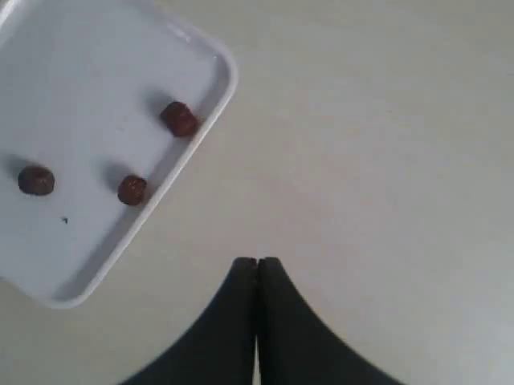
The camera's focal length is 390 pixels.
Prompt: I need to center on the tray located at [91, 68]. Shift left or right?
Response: Left.

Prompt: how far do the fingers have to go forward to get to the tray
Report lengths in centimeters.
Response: ~23.9 centimetres.

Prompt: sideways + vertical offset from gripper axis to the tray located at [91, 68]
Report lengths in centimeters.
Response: 13.2 centimetres left, then 4.1 centimetres up.

